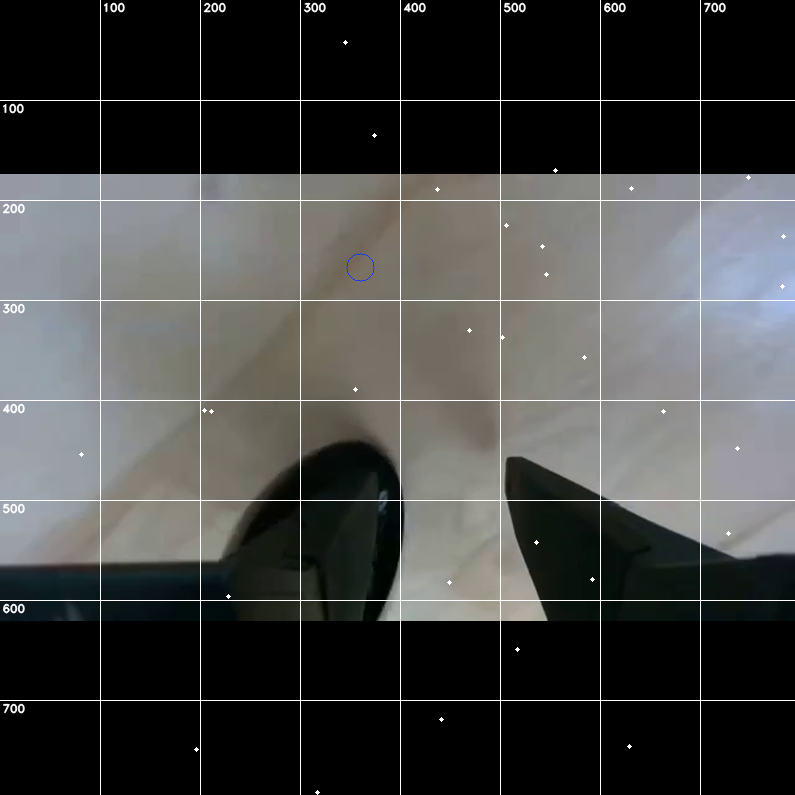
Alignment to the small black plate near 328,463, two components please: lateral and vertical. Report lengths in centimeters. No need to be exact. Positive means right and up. -3, 0
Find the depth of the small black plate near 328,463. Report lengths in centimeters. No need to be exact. 11
